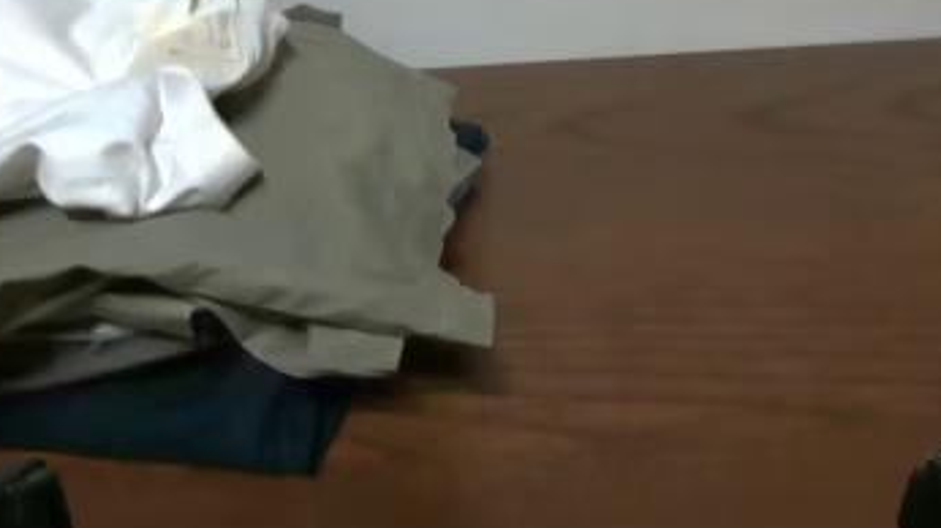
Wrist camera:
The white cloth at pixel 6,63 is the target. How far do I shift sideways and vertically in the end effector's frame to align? Left: 19.2 centimetres, down: 3.8 centimetres.
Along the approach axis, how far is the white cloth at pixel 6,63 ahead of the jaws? 26.6 centimetres.
